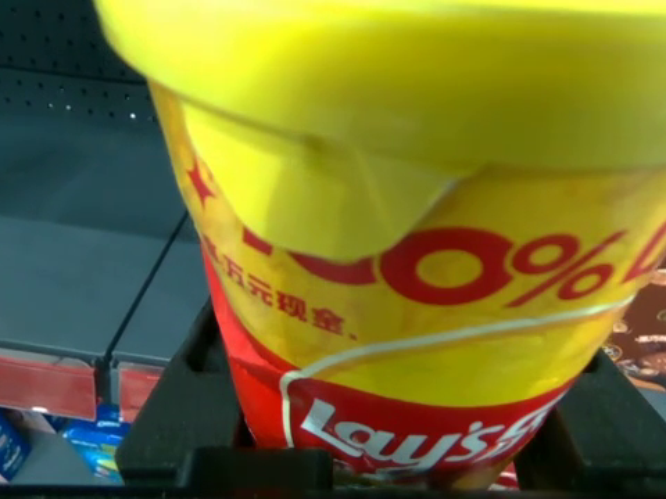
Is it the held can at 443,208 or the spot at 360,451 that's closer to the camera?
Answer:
The held can at 443,208
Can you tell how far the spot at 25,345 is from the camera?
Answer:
About 305 mm
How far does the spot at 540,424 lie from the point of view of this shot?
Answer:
About 75 mm
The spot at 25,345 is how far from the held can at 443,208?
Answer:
About 345 mm
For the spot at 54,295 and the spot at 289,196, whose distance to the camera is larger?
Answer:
The spot at 54,295
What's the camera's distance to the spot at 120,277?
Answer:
About 344 mm
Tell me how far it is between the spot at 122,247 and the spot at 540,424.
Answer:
About 354 mm
